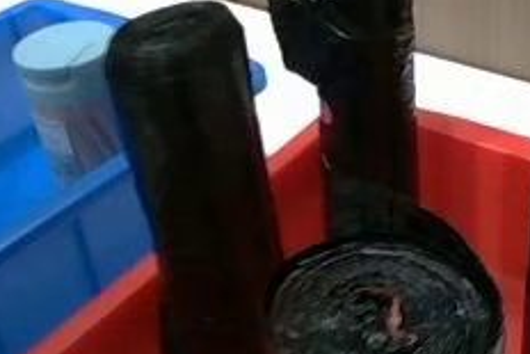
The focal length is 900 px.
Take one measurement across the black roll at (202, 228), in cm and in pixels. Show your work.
Physical span ≈ 3.7 cm
Opposite edges: (157, 238), (273, 214)
Span in the image = √((273 − 157)² + (238 − 214)²) = 118 px
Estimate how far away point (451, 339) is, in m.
0.16
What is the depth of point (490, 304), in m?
0.16
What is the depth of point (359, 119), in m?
0.35
